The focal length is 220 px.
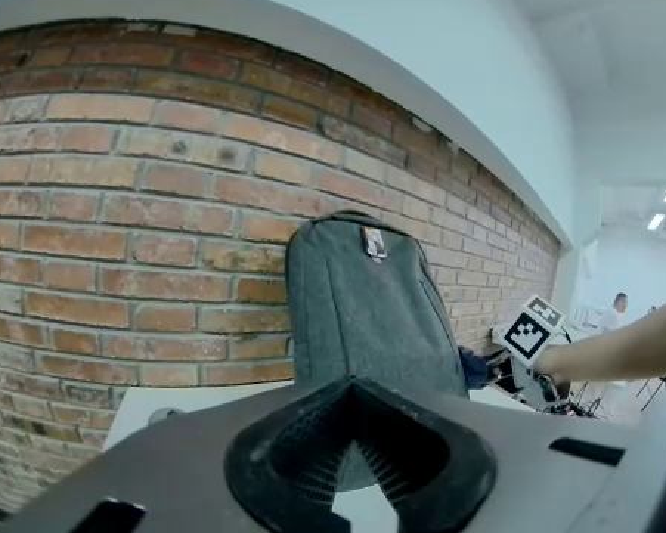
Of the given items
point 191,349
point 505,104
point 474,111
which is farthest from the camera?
point 505,104

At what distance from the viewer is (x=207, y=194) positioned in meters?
0.351

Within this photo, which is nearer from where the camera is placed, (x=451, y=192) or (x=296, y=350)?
(x=296, y=350)

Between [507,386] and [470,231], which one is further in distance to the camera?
[470,231]

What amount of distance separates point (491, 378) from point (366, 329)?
0.801ft

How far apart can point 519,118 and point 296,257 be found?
0.874 meters

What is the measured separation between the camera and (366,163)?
1.574ft

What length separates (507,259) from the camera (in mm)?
872

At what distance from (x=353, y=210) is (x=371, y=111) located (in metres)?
0.257

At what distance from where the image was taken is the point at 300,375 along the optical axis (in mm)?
250

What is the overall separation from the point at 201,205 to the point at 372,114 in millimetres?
426

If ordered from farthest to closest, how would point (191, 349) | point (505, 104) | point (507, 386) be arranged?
point (505, 104), point (191, 349), point (507, 386)

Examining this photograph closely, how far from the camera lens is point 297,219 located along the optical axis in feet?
1.407

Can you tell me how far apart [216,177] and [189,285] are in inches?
7.59

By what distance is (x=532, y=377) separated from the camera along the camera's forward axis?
0.754 ft

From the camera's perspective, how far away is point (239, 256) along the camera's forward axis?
38.9 centimetres

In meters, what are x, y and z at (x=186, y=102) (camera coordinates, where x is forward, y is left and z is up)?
(0.305, 0.261, 0.288)

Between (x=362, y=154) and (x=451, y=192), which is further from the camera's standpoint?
(x=451, y=192)

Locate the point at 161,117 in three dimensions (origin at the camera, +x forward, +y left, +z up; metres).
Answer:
(0.291, 0.298, 0.256)

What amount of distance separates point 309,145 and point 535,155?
2.950ft

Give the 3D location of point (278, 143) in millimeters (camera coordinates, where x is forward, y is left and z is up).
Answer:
(390, 106, 234)

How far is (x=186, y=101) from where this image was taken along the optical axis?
0.304m

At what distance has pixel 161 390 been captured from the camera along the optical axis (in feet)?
1.100
